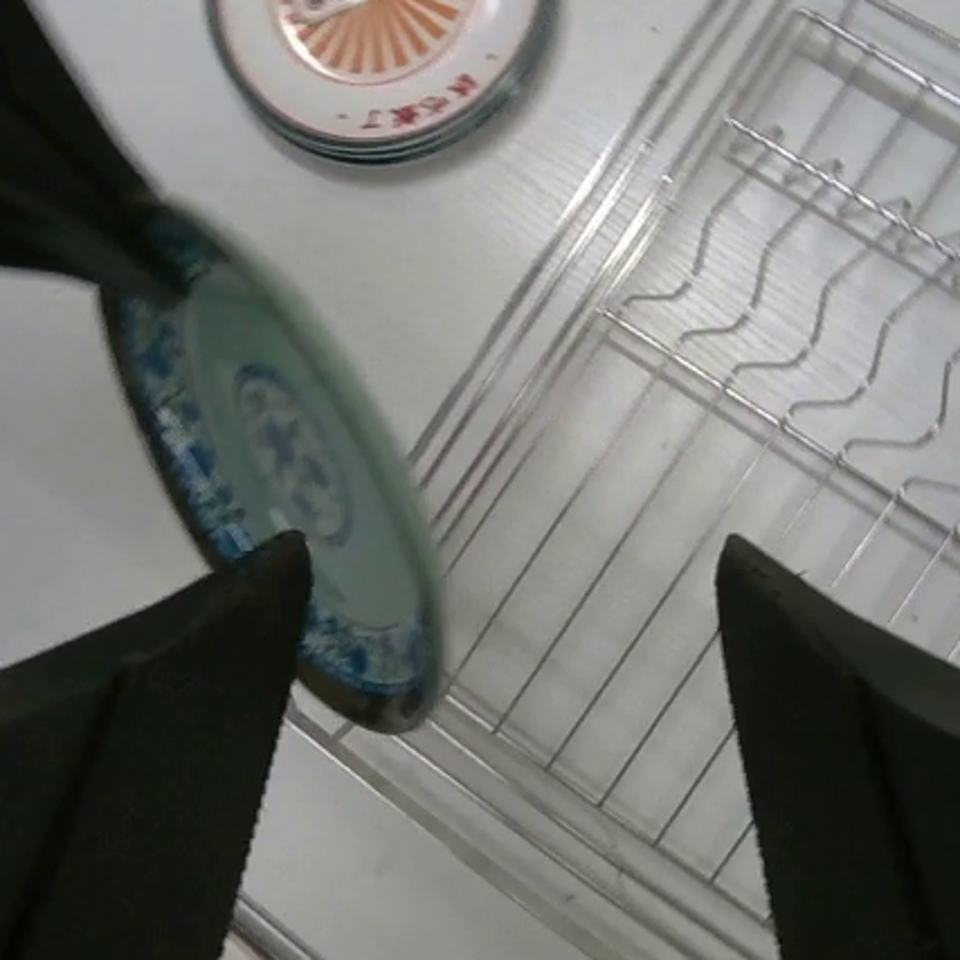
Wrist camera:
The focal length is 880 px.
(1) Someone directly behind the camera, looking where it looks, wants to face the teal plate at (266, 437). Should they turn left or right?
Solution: Left
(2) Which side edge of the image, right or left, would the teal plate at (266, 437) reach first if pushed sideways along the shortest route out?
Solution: Left
